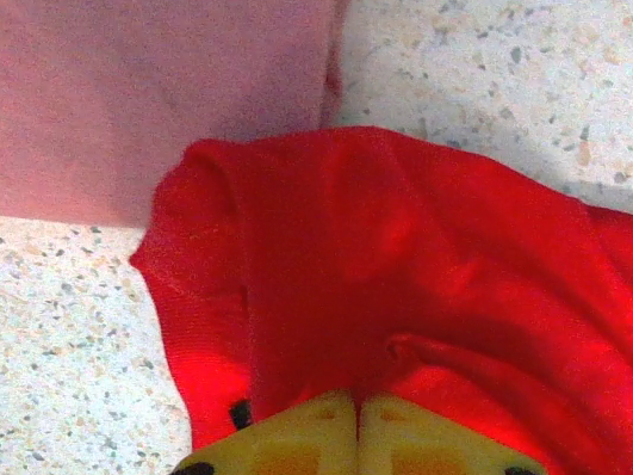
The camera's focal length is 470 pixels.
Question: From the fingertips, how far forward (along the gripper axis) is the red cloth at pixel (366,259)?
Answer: 0.034 metres in the pointing direction.

